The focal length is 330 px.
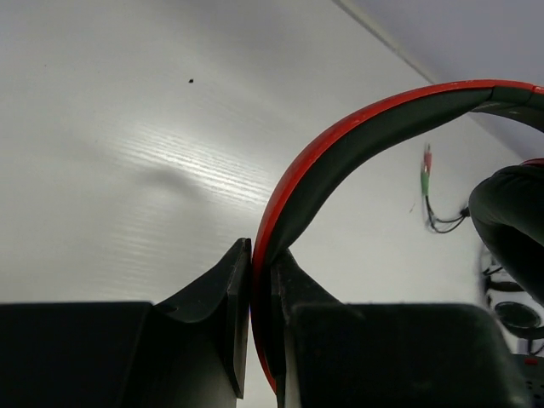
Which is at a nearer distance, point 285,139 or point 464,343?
point 464,343

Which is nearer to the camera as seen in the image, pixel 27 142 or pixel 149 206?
pixel 27 142

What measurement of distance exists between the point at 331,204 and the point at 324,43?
180 millimetres

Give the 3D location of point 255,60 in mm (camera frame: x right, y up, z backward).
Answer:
(-16, 139, -325)

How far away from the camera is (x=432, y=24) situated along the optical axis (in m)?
0.406

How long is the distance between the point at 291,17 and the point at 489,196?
0.288 m

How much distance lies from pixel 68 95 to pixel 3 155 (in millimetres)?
59

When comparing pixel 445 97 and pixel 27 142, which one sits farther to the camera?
pixel 27 142

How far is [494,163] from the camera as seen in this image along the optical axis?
606mm

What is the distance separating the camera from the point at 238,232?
0.318 m

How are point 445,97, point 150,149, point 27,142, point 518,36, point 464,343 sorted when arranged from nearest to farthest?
point 464,343 < point 445,97 < point 27,142 < point 150,149 < point 518,36

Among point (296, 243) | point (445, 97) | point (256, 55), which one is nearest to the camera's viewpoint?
point (445, 97)

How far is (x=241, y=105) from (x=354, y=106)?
0.511 feet

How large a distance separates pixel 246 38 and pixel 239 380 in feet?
1.016

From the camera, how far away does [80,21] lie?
24.3 centimetres

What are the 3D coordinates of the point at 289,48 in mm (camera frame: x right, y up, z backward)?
(19, 161, -347)

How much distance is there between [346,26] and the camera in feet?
1.287

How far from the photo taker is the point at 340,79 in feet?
1.272

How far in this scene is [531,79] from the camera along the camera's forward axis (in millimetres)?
460

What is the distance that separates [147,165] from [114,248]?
0.230 ft

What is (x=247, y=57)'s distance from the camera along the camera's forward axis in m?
0.319

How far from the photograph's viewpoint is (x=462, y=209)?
545 millimetres

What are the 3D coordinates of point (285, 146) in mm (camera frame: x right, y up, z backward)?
(14, 59, -346)
